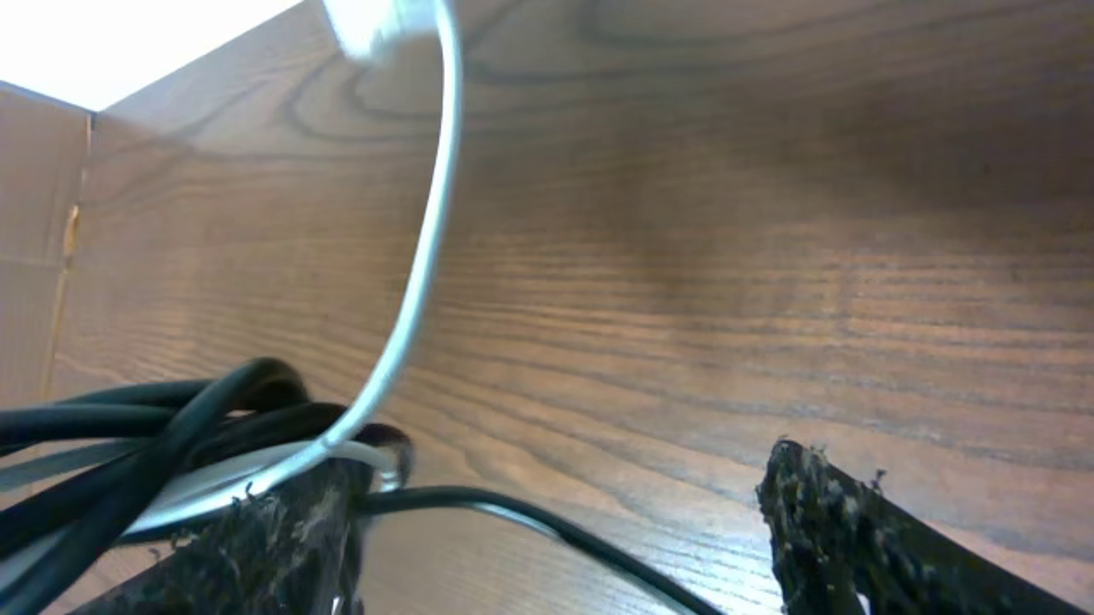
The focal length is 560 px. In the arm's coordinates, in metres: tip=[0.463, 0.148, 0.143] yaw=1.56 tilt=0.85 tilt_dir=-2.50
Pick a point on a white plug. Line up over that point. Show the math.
White plug: pixel (363, 36)
Going straight down, the gripper lands at: (761, 463)
Offset right in the picture ≈ -0.252 m
Offset up in the picture ≈ 0.288 m
Picture right, in the arm's axes = (cos(yaw), sin(yaw)) = (cos(1.56), sin(1.56)) = (0.011, 1.000)
Picture up, in the arm's axes = (-sin(yaw), cos(yaw)) = (-1.000, 0.011)
Move = offset right × picture right + offset up × picture up = -0.252 × (0.011, 1.000) + 0.288 × (-1.000, 0.011) = (-0.291, -0.249) m
Goal = tip + move = (0.463, 0.148) + (-0.291, -0.249) = (0.172, -0.101) m
Distance to move = √((-0.291)² + (-0.249)²) = 0.383 m
Lined up to begin with (within 0.02 m)? 0.383 ≥ 0.02, so no
